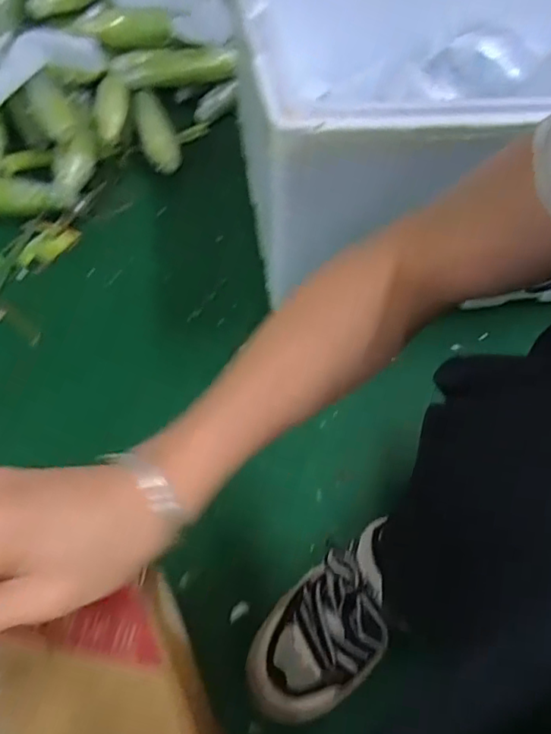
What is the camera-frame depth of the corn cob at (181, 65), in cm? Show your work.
Edges: (110, 70), (236, 62)
Real size across the view ≈ 21.5 cm
Size in pixels = √((236 - 110)² + (70 - 62)²) = 126 px
Focal length ≈ 570 px
Distance = focal length × real size / size in pixels = 570 × 21.5 / 126 = 97.3 cm
